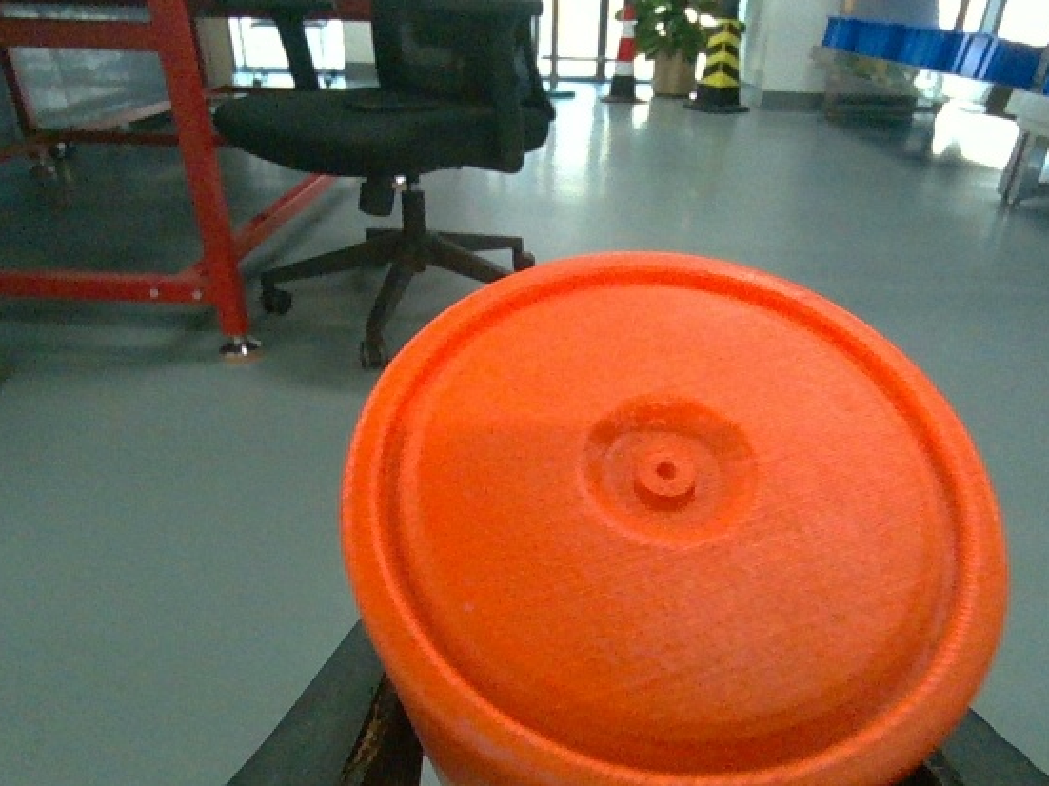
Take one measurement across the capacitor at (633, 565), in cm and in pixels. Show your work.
Real size ≈ 5.1 cm
Opposite edges: (392, 686), (949, 408)
Size in pixels = √((949 − 392)² + (686 − 408)²) = 623 px
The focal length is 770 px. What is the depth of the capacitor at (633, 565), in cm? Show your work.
Distance from the camera = focal length × real size ÷ size in pixels = 770 × 5.1 ÷ 623 = 6.3 cm
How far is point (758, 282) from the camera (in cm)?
6.7
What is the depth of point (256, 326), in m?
1.591
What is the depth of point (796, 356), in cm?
6.4
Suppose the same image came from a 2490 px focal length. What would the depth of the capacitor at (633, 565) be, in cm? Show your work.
Distance from the camera = focal length × real size ÷ size in pixels = 2490 × 5.1 ÷ 623 = 20.4 cm
